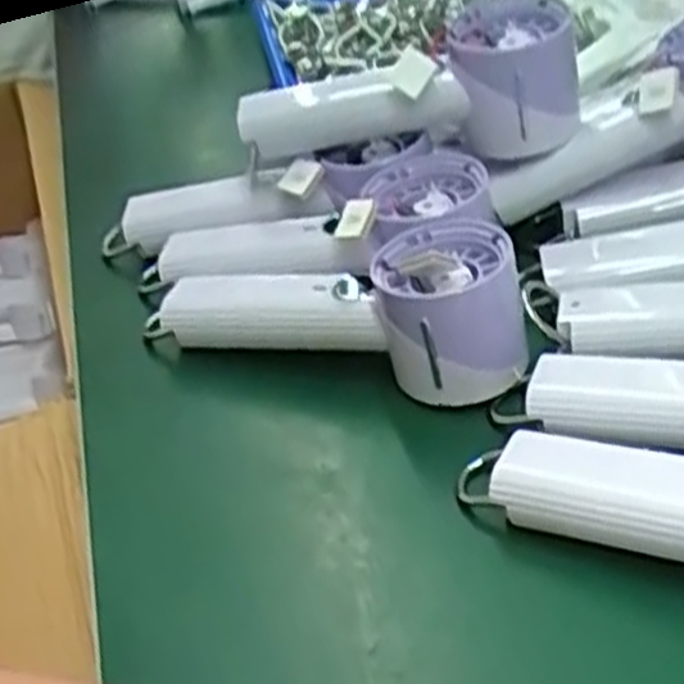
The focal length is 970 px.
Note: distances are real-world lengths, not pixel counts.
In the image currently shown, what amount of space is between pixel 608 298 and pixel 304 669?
22.5 centimetres

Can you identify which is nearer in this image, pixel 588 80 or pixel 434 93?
pixel 434 93

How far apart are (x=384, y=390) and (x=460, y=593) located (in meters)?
0.120

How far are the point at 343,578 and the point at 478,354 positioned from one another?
13.0cm

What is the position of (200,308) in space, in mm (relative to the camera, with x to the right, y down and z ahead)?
(-70, -16, 486)

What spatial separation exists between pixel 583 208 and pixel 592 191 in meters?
0.012

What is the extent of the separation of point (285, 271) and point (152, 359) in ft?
0.262

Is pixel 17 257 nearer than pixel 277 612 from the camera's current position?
No

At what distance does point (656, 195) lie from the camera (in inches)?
19.97

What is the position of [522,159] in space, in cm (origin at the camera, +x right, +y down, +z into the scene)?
(9.4, -9.4, 50.4)

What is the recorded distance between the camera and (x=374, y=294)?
1.409 feet

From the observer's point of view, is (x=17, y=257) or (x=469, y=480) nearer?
(x=469, y=480)

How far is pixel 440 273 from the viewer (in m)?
0.425

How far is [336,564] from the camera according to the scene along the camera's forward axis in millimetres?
367

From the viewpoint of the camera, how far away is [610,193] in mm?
516

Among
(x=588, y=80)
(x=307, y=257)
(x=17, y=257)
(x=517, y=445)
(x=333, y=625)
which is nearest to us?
(x=333, y=625)

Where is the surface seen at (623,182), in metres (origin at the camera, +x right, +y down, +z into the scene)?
(0.151, -0.085, 0.519)

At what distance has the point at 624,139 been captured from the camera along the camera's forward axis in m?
0.500

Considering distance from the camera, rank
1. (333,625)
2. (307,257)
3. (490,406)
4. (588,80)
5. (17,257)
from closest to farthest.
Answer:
(333,625), (490,406), (307,257), (588,80), (17,257)

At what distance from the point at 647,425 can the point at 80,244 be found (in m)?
0.371

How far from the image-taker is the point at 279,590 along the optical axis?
37.0 cm

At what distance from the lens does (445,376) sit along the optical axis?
0.420 metres

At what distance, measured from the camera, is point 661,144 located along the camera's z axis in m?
0.507
